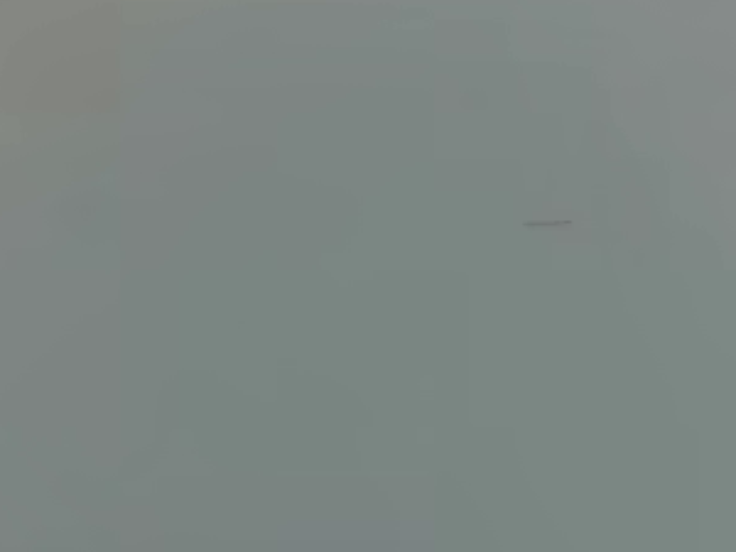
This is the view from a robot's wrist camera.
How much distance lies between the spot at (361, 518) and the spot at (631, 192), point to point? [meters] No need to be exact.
about 0.14 m
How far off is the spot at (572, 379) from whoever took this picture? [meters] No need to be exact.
about 0.42 m
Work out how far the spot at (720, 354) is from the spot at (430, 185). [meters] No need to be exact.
about 0.10 m
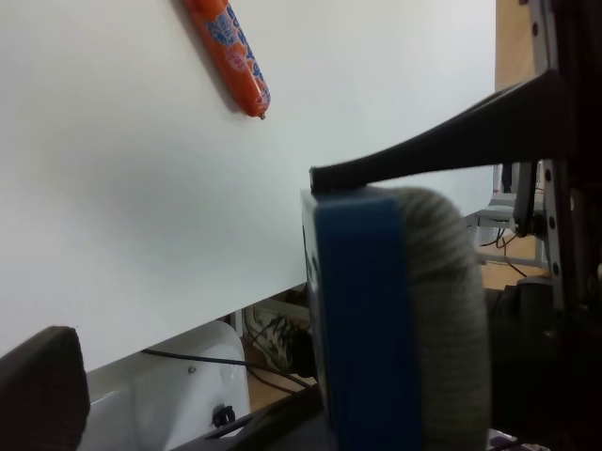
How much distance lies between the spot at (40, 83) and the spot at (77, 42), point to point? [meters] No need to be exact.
about 0.04 m
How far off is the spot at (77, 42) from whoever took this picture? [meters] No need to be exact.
about 0.37 m
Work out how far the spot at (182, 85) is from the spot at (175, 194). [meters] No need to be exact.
about 0.08 m
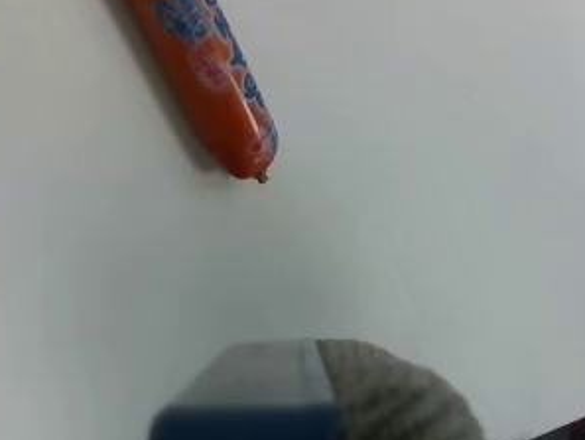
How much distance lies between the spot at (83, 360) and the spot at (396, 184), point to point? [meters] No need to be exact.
about 0.21 m
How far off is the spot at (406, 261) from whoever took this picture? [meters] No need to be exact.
about 0.60 m
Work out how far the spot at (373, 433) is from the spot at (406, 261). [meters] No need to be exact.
about 0.52 m
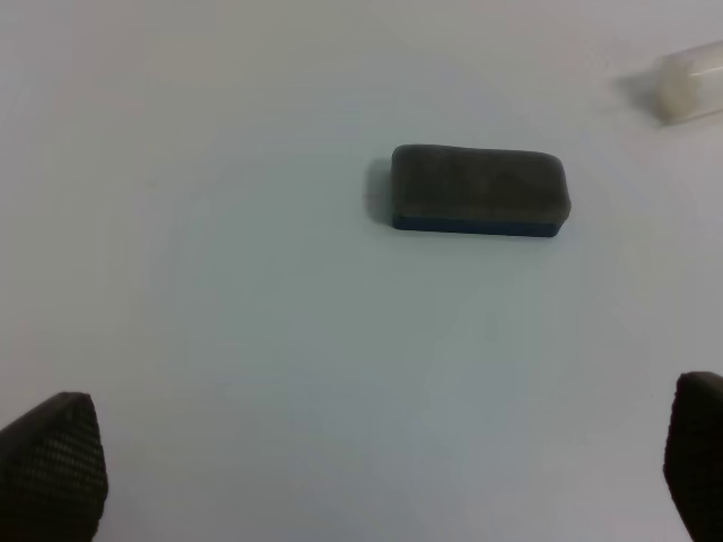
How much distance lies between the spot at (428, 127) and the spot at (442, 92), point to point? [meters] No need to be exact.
about 0.04 m
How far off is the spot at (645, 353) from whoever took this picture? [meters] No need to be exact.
about 0.41 m
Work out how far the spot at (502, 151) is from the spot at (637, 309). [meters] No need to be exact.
about 0.13 m
